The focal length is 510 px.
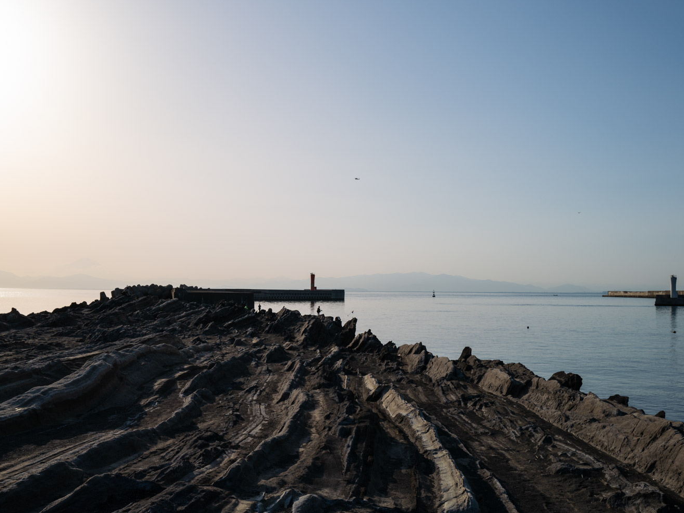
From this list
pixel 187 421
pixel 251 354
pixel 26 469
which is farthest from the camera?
pixel 251 354

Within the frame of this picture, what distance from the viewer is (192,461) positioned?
7.44 meters

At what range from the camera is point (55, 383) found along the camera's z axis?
10573mm

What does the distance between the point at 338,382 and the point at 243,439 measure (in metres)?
6.24

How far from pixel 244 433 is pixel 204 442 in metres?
1.16

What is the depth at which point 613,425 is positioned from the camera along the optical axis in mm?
11326

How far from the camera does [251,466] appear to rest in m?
7.49

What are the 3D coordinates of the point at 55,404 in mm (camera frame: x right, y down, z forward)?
(-5783, 3002, 9541)

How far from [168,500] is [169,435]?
3.64 m

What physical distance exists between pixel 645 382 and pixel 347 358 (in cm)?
1411

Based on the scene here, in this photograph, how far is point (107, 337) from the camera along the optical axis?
70.8 ft

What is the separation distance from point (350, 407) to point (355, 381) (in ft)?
15.8

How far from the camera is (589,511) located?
7566 millimetres

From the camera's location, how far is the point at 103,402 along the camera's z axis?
428 inches

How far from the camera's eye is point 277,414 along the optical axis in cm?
1104

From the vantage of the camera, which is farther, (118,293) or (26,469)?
(118,293)

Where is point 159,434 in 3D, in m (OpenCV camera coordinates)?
(-3.36, 3.30, 8.85)

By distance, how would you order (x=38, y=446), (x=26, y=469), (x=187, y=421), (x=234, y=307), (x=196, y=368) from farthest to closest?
(x=234, y=307), (x=196, y=368), (x=187, y=421), (x=38, y=446), (x=26, y=469)

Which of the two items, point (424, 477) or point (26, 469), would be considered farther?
point (424, 477)

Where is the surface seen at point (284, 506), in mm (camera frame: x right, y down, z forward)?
(-732, 3150, 6156)

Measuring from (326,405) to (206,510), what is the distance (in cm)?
636

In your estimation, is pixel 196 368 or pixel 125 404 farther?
pixel 196 368

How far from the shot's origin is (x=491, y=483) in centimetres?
808
